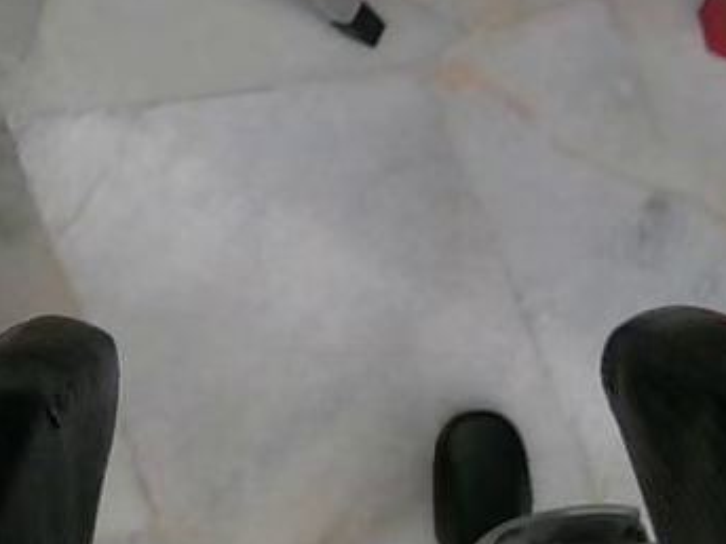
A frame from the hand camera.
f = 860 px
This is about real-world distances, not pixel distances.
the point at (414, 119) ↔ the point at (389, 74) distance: 0.04 meters
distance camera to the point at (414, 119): 0.65 meters
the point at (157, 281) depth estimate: 0.65 meters
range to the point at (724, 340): 0.09 meters
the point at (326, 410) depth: 0.64 meters
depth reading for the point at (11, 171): 0.66 meters
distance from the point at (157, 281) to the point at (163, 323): 0.03 meters
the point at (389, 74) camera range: 0.66 meters
